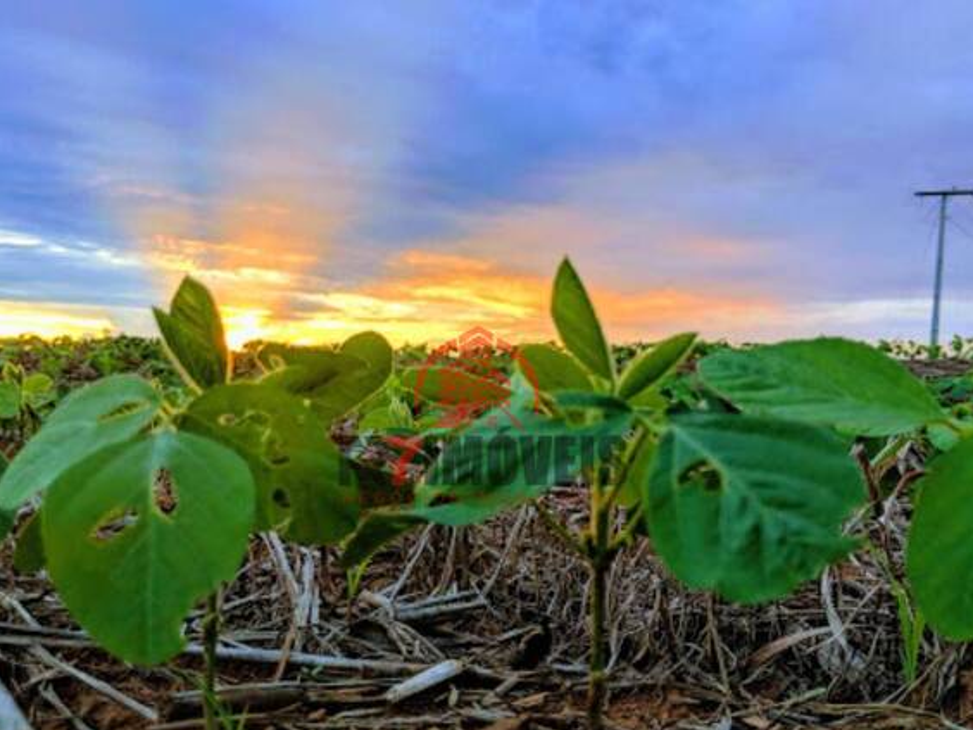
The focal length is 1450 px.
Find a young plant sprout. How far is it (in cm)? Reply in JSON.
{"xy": [670, 463], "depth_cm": 34.5}
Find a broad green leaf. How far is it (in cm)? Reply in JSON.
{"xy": [823, 385], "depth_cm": 37.9}
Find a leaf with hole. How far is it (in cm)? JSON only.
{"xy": [147, 537], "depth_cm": 35.8}
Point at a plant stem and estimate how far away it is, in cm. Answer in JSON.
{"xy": [597, 680], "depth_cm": 39.8}
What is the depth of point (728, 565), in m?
0.335
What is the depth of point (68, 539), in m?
0.358
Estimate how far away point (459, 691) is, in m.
0.514
